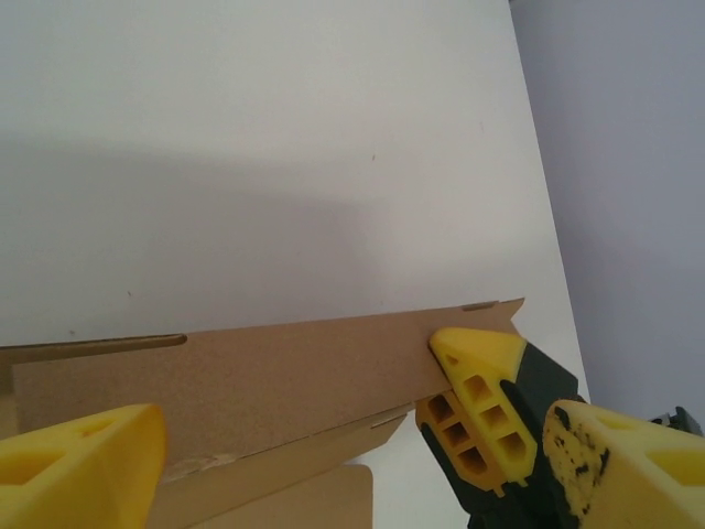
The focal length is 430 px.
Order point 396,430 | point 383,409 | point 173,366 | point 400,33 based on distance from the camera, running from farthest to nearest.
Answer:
point 400,33 > point 396,430 > point 383,409 > point 173,366

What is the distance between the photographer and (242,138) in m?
0.288

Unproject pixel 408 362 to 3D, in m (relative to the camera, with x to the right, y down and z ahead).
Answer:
(0.025, 0.041, 0.183)

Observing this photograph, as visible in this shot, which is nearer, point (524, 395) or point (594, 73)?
point (524, 395)

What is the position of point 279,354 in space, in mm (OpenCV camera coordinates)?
(-23, 30, 144)

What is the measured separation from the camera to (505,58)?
58.3 cm

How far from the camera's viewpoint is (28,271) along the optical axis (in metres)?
0.200

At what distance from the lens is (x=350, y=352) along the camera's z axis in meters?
0.166

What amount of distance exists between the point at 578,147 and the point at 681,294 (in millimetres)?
253

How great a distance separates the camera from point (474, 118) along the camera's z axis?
0.505 meters

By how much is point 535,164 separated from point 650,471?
61.0 centimetres

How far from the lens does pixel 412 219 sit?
0.401m

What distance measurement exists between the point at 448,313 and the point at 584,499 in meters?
0.136

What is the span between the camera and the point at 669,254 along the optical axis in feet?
1.947

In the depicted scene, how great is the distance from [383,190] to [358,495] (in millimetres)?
245

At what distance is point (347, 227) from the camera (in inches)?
13.53

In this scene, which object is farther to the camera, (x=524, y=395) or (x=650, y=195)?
(x=650, y=195)
